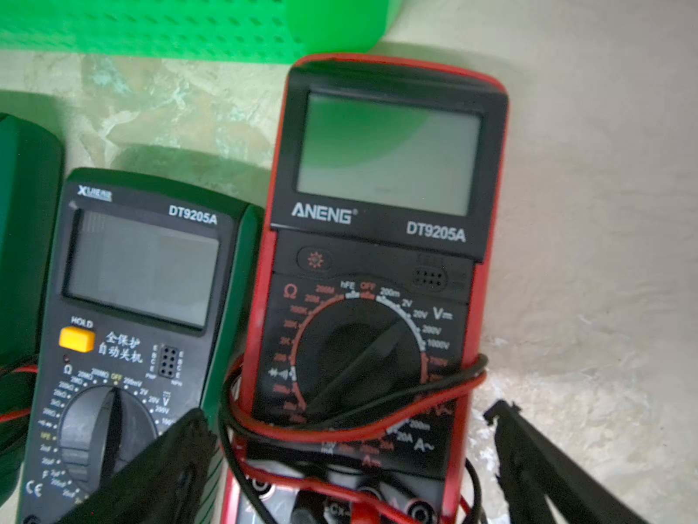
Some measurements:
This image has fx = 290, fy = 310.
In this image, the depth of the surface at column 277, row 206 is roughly 0.11 metres.
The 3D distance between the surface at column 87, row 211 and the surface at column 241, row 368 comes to 0.09 metres.
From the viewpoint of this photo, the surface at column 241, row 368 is 0.12 metres away.
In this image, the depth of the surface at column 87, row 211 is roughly 0.12 metres.
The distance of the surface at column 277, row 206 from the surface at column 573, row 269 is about 0.13 metres.
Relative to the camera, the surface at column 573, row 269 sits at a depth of 0.13 metres.
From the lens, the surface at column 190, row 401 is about 0.12 metres away.
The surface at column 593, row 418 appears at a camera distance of 0.13 metres.
